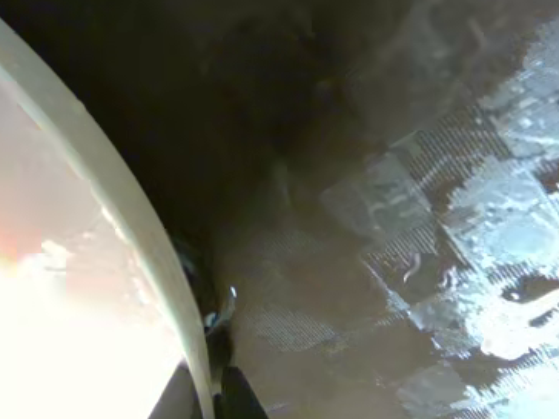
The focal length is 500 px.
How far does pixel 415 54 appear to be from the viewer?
0.069m

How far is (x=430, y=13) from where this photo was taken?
6.7 cm

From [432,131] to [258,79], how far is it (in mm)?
26

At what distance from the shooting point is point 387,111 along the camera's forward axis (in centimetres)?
7.3

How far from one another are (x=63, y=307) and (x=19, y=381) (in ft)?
0.099

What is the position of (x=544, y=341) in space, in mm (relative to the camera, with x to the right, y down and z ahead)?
(43, 22, 88)

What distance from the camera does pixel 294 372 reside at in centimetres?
10.1

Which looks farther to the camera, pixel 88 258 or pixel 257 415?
pixel 88 258

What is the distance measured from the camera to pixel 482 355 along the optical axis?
0.092 metres

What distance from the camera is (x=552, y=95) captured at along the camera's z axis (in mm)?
70

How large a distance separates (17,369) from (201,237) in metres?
0.065

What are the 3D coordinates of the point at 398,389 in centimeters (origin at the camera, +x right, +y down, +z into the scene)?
(2.2, 3.4, 9.9)

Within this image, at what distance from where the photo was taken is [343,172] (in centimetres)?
7.9

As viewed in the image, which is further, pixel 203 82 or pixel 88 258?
pixel 88 258

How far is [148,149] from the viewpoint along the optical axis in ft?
0.274

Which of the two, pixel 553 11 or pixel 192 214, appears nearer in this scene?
pixel 553 11

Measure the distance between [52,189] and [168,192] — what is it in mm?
23

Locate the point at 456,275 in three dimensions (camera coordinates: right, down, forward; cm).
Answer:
(2.8, 1.1, 8.5)

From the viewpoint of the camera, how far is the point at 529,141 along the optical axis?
0.073 metres

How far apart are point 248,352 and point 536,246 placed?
5.4 centimetres

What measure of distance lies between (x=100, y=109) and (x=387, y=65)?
47 millimetres
